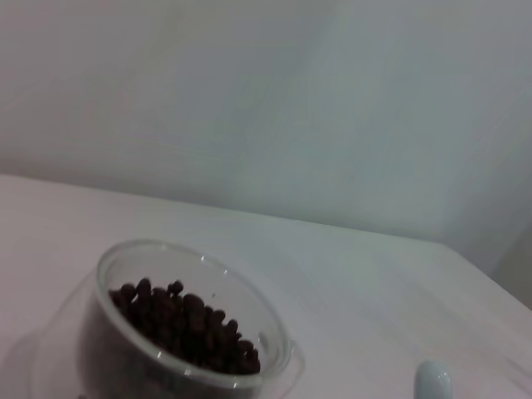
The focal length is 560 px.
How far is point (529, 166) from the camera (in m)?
0.937
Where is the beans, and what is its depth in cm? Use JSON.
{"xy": [185, 324], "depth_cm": 24.2}
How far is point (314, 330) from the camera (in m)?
0.444
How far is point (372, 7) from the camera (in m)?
0.529
